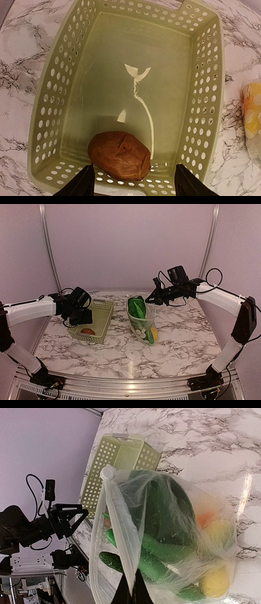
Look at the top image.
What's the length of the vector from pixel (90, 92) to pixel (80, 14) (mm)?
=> 117
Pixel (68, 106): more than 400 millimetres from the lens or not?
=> nope
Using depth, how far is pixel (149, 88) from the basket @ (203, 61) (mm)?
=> 99
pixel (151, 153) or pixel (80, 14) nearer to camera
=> pixel (80, 14)
